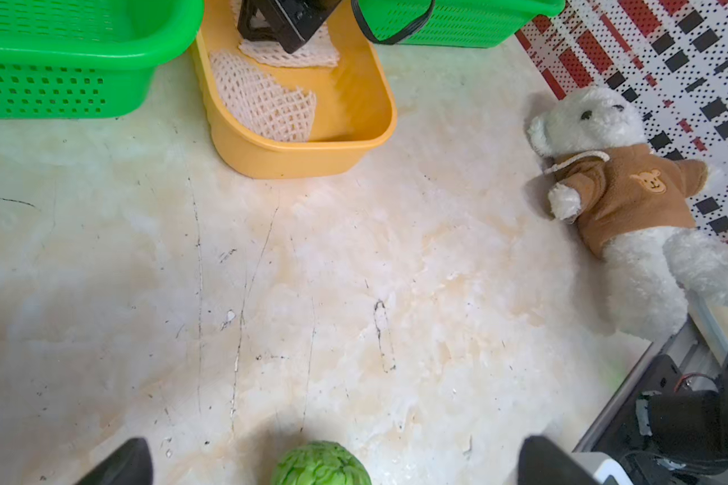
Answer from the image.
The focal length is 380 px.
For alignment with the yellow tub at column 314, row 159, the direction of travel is left.
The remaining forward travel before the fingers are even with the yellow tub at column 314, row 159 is 24.1 centimeters.
